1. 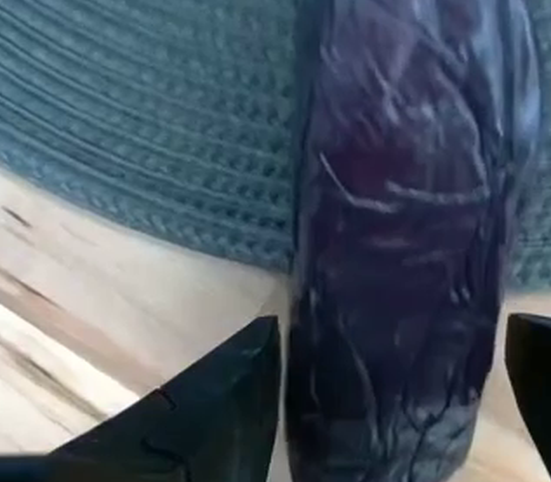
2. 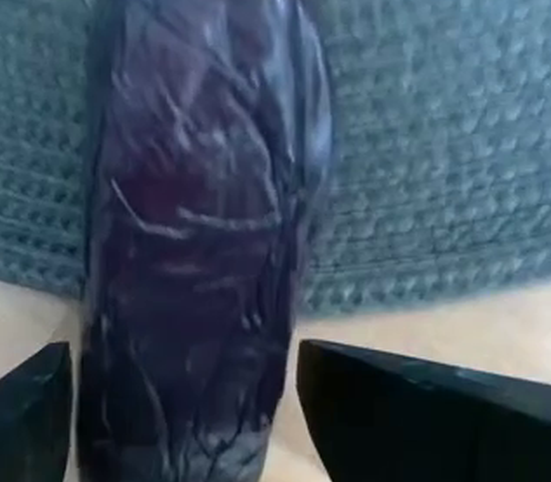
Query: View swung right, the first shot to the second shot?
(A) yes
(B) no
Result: A
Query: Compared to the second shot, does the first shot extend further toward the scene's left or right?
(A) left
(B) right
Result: A
